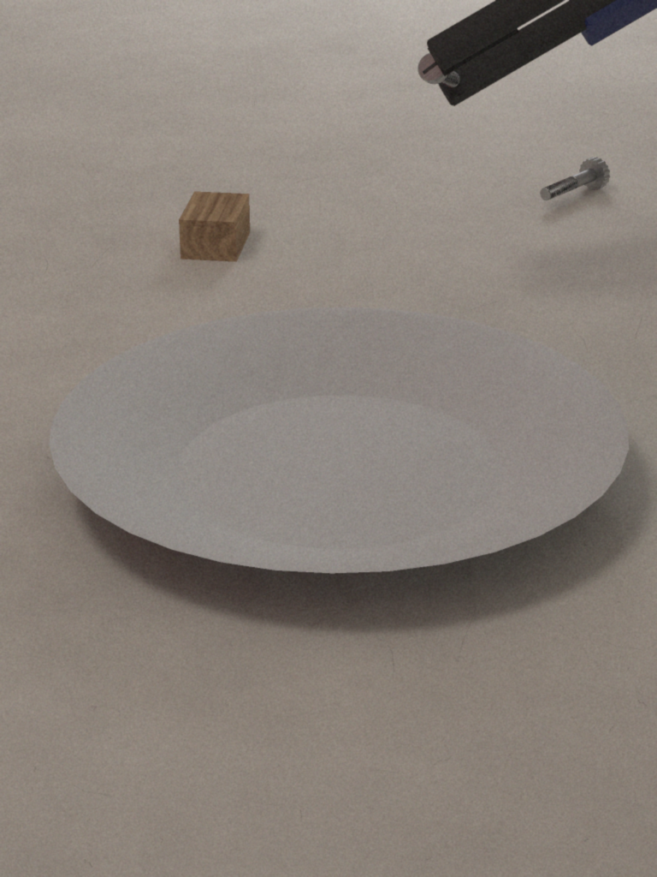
[request] What's the camera's distance to the bolt at (435, 73) in inches? Answer in a sentence.
[reply] Seen from the camera, the bolt at (435, 73) lies at a depth of 30.2 in.
[request] the depth at the plate at (339, 439) in inches? Answer in a sentence.
[reply] Relative to the camera, the plate at (339, 439) sits at a depth of 27.4 in.
[request] Point (576, 44) and the bolt at (435, 73): distance in inches? Answer in a sentence.
[reply] From point (576, 44) to the bolt at (435, 73) it is 14.7 in.
